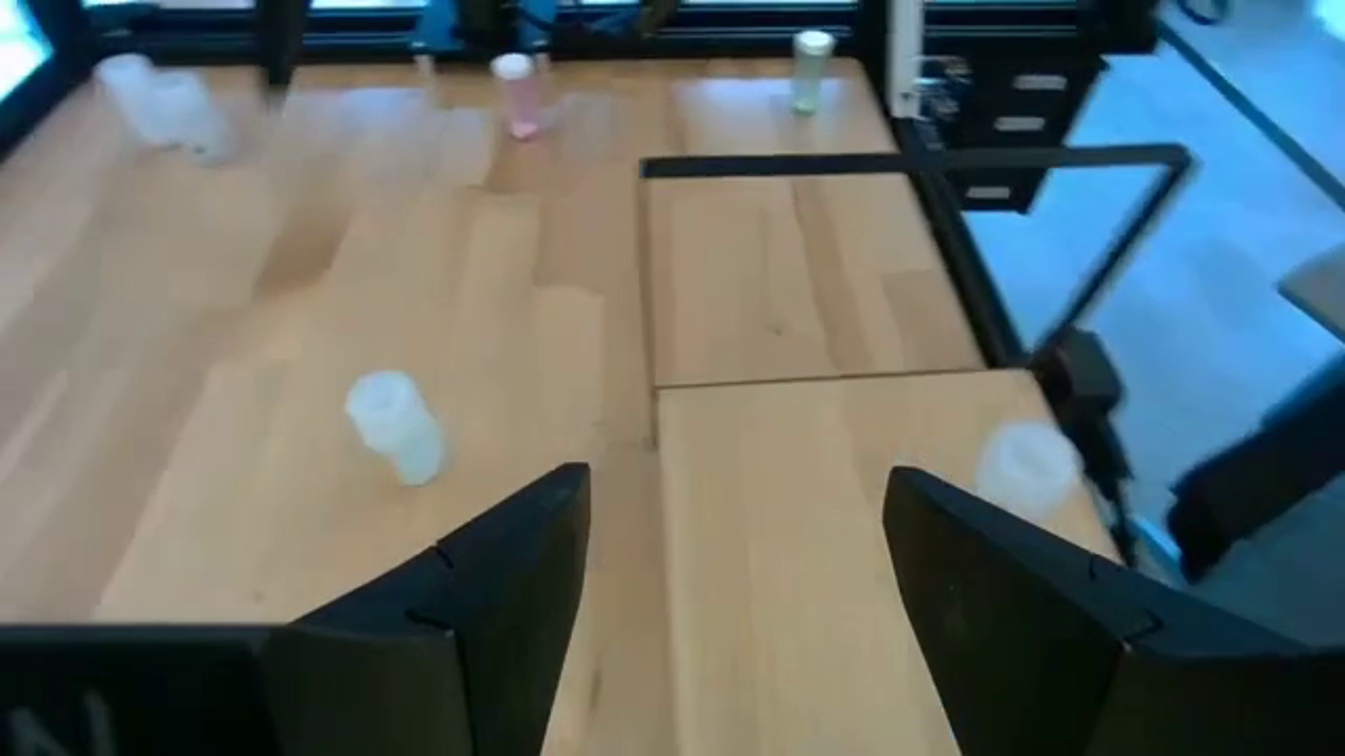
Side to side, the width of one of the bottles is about 3.3 centimetres.
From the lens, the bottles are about 32.7 centimetres away.
